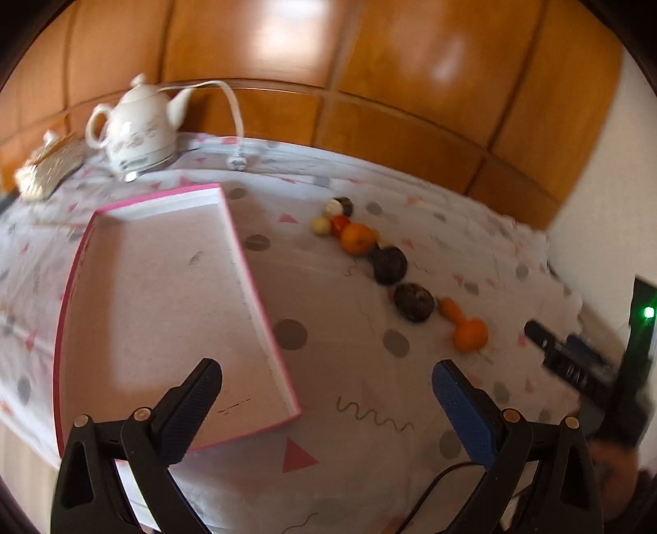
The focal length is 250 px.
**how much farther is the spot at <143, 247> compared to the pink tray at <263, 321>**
5.2 centimetres.

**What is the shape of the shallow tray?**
The tray is rectangular.

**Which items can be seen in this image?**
A teapot-shaped kettle, a woven-looking container, a shallow tray, several small round fruit- or vegetable-like items, a patterned tablecloth and black gripper devices are visible.

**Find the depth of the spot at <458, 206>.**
51.2 centimetres.

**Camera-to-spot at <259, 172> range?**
39.4 centimetres.

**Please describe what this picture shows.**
The picture shows black grippers over a table covered with a patterned cloth, on which an empty shallow tray, a group of small colorful produce-like items and a white kettle rest in front of a wooden panel.

